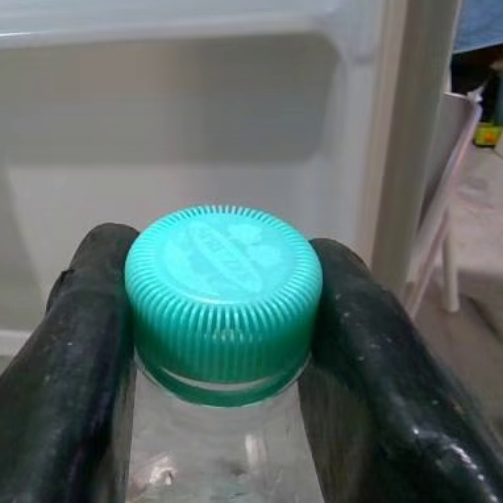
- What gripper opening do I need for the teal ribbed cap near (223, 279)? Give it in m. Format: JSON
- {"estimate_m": 0.027}
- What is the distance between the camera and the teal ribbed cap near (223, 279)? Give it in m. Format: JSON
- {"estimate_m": 0.076}
